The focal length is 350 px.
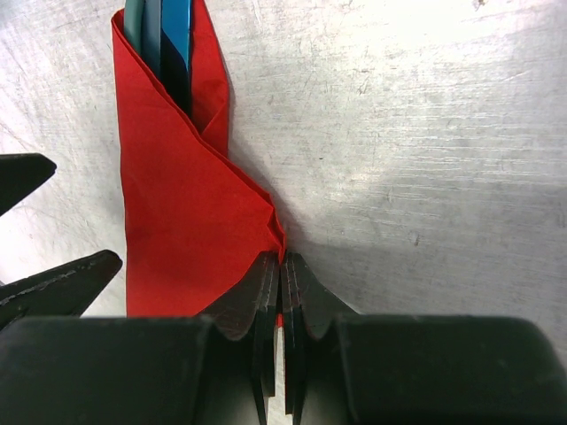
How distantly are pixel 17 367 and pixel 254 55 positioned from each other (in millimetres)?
121

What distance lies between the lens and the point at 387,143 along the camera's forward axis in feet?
0.360

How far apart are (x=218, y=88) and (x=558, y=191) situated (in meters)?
0.118

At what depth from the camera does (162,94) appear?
14.7 cm

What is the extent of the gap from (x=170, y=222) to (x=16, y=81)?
198 millimetres

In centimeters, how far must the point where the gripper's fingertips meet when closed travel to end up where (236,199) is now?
2.9

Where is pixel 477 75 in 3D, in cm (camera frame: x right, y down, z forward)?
(5.1, -3.5, 8.9)

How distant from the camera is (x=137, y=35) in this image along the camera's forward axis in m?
0.148

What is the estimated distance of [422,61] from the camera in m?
0.096

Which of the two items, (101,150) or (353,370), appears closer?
(353,370)

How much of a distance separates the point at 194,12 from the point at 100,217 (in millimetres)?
177

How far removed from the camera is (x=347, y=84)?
0.111 meters

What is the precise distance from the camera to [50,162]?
7.18 inches

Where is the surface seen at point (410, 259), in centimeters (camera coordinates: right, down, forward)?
(4.4, 1.7, 11.9)

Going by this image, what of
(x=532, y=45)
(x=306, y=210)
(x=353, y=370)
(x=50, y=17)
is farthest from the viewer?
(x=50, y=17)

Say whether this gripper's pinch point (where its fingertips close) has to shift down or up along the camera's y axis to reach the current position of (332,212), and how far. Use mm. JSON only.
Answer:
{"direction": "up", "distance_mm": 18}

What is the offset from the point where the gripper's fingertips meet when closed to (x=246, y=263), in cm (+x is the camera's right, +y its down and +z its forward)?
(-1.3, 0.5, 1.3)

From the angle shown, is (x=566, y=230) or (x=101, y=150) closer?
(x=566, y=230)

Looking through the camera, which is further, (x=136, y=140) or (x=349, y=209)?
(x=136, y=140)

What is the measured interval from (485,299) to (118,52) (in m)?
0.171

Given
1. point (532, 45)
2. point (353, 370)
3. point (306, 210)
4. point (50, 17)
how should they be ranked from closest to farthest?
1. point (353, 370)
2. point (532, 45)
3. point (306, 210)
4. point (50, 17)

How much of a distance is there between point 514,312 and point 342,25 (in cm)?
10.1

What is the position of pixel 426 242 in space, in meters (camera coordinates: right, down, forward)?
(0.047, 0.010, 0.113)

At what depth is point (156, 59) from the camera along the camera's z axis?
0.150 meters

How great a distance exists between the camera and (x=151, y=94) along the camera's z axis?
150 mm

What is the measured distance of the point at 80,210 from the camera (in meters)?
0.275

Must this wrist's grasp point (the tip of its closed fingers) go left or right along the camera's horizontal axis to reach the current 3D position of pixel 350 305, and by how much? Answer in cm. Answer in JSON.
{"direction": "right", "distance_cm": 3.1}
